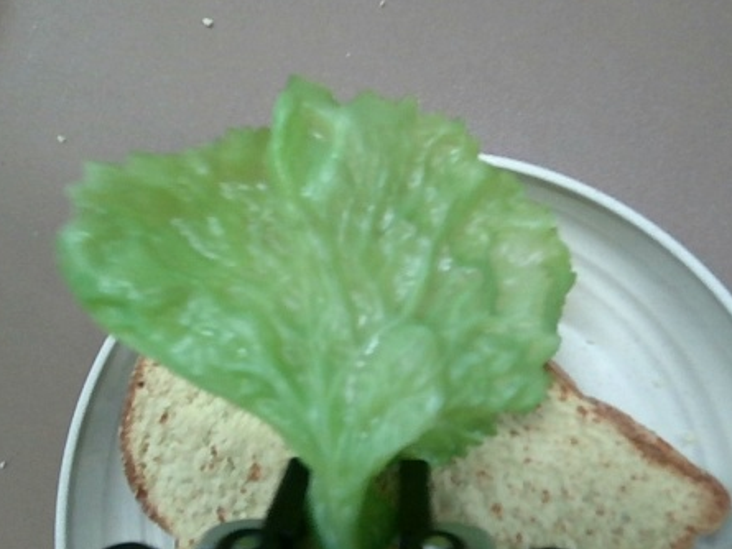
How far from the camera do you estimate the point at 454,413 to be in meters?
0.134

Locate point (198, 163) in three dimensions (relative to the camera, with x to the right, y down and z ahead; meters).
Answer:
(-0.037, -0.025, 0.143)

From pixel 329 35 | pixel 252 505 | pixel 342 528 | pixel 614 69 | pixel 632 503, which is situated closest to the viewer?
pixel 342 528

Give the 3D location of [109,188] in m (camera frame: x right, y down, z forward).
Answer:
(-0.056, -0.019, 0.143)

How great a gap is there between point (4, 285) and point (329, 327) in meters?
0.156

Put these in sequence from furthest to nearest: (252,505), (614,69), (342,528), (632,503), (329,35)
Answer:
(329,35) → (614,69) → (252,505) → (632,503) → (342,528)

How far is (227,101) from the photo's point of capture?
0.220 metres

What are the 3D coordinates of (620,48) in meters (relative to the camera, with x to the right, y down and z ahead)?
(0.079, -0.070, 0.191)

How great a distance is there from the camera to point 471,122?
19.8cm

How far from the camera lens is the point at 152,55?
0.229 metres

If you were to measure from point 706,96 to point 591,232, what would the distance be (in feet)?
0.198

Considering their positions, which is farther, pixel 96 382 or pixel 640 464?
pixel 96 382

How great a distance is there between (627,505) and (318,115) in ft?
0.387

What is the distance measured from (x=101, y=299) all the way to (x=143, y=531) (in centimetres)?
8.9

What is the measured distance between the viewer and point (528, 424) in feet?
0.511

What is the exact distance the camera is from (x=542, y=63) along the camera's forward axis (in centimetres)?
19.6

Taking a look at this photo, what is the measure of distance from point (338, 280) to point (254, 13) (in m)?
0.132

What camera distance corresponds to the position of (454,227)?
13.7 centimetres

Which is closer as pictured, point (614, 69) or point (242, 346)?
point (242, 346)

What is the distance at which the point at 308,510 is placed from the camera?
13.6cm

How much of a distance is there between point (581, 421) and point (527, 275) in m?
0.043

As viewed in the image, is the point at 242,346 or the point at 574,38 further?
the point at 574,38

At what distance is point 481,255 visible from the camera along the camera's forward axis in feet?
0.448
